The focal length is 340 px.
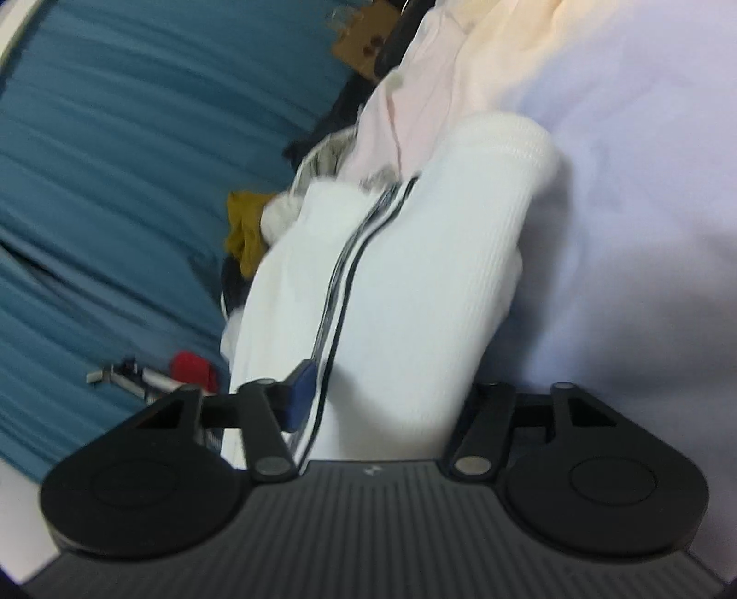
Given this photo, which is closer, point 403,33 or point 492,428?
point 492,428

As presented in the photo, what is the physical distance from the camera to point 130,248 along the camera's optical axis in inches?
43.33

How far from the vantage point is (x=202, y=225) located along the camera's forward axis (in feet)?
4.026

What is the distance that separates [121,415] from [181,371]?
0.506 metres

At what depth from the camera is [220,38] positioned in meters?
1.077

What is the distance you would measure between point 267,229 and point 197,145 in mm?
703

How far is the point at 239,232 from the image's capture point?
37.17 inches

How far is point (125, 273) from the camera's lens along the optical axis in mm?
1088

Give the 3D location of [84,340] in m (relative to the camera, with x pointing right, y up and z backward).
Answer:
(-1.236, -0.193, -1.046)

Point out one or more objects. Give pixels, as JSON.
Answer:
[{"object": "pastel blanket", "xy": [645, 230]}]

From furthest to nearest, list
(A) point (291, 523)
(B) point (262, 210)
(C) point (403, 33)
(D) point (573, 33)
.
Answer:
(B) point (262, 210) → (C) point (403, 33) → (D) point (573, 33) → (A) point (291, 523)

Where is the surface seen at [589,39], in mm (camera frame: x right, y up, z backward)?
(104, 123, -105)

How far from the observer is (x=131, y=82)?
978 millimetres

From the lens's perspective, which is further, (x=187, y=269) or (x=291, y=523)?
(x=187, y=269)

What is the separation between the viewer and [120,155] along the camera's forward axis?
1031 millimetres

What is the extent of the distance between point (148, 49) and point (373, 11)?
0.996 meters

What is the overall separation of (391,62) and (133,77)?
1230mm

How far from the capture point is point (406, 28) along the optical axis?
0.607 m
